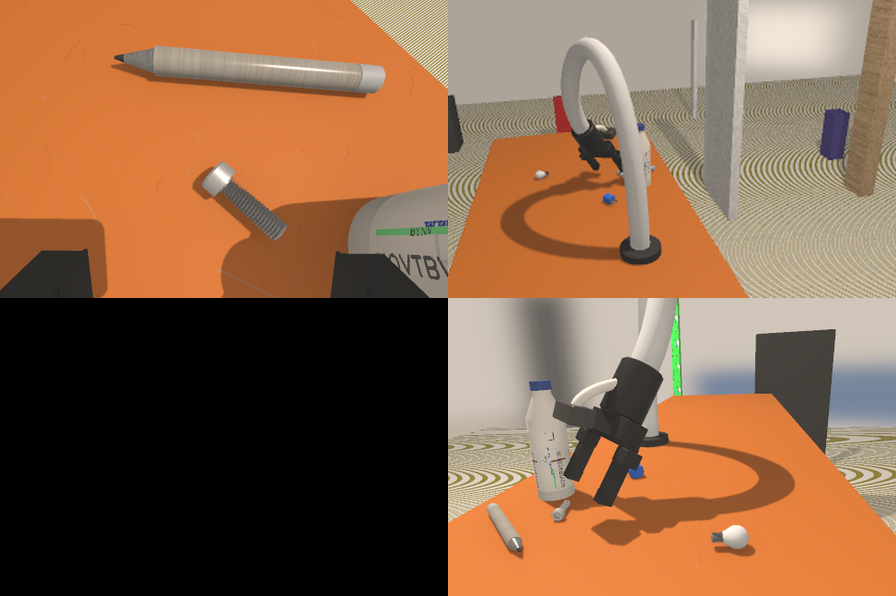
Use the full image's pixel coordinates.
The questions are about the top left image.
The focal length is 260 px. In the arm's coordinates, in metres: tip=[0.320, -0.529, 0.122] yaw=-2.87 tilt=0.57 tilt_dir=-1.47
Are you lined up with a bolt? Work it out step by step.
Bolt: at (243, 200)
Where the gripper would land: (202, 267)
Offset right in the picture ~ 0.017 m
Offset up in the picture ~ 0.027 m
Picture right, in the arm's axes = (cos(yaw), sin(yaw)) = (cos(-2.87), sin(-2.87)) = (-0.963, -0.268)
Picture up, in the arm's axes = (-sin(yaw), cos(yaw)) = (0.268, -0.963)
Move = offset right * picture right + offset up * picture up = 0.017 * (-0.963, -0.268) + 0.027 * (0.268, -0.963) = (-0.009, -0.031) m
Goal = tip + move = (0.320, -0.529) + (-0.009, -0.031) = (0.311, -0.560) m
Distance to move = sqrt((-0.009)**2 + (-0.031)**2) = 0.032 m
Lined up (within 0.02 m)? 0.032 >= 0.02, so no
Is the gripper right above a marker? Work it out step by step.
Marker: at (256, 69)
Where the gripper would land: (202, 267)
Offset right in the picture ~ 0.026 m
Offset up in the picture ~ 0.096 m
Picture right, in the arm's axes = (cos(yaw), sin(yaw)) = (cos(-2.87), sin(-2.87)) = (-0.963, -0.268)
Picture up, in the arm's axes = (-sin(yaw), cos(yaw)) = (0.268, -0.963)
Move = offset right * picture right + offset up * picture up = 0.026 * (-0.963, -0.268) + 0.096 * (0.268, -0.963) = (0.001, -0.099) m
Goal = tip + move = (0.320, -0.529) + (0.001, -0.099) = (0.321, -0.628) m
Distance to move = sqrt(0.001**2 + (-0.099)**2) = 0.099 m
Lined up (within 0.02 m)? 0.099 >= 0.02, so no
